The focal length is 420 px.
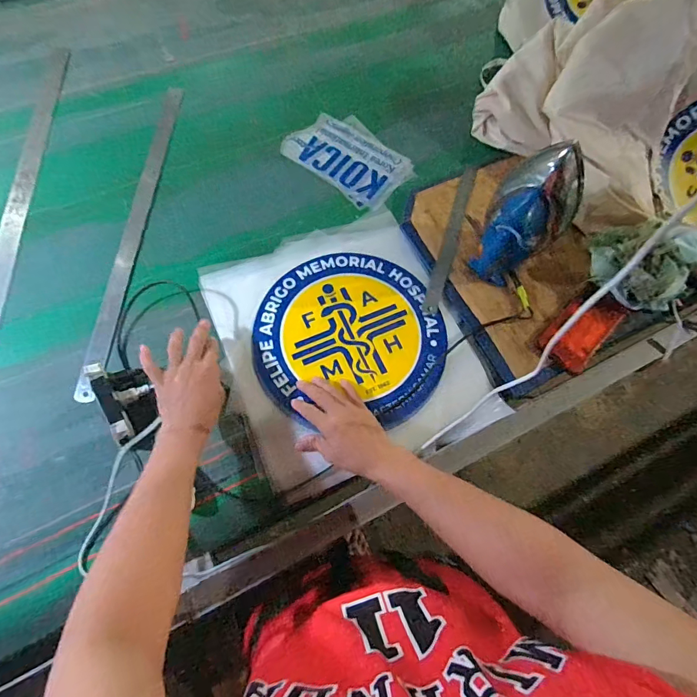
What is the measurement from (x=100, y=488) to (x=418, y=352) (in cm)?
48.9

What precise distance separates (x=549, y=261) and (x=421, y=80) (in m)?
0.503

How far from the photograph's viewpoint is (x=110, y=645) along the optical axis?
1.032 ft

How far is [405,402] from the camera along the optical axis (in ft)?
2.027

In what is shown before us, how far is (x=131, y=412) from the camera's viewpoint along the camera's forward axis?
0.577 m

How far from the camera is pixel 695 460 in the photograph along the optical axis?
151.4 cm

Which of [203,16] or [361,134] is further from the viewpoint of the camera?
[203,16]

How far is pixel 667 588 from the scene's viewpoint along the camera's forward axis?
4.441ft

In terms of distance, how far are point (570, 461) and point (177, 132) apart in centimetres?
155.5

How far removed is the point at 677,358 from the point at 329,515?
1.626 meters

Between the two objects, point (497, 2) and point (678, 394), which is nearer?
point (497, 2)

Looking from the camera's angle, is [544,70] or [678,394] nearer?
[544,70]

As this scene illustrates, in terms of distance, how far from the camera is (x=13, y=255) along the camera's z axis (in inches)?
26.19

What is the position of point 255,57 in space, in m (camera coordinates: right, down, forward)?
(-0.190, -0.592, 0.860)

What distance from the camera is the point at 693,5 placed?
0.634 metres

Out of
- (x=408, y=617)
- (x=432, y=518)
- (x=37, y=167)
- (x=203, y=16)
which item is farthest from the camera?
(x=203, y=16)

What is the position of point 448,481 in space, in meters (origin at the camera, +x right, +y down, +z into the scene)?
(0.114, 0.151, 0.478)

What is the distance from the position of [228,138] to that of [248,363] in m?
0.447

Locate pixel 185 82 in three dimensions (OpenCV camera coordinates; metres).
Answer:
(-0.320, -0.524, 0.829)

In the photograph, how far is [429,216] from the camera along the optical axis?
0.733 meters

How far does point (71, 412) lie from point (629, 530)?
166.9cm

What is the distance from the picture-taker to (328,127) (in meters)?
0.813

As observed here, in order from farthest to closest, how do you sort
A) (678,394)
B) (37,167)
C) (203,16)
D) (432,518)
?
(678,394), (203,16), (37,167), (432,518)
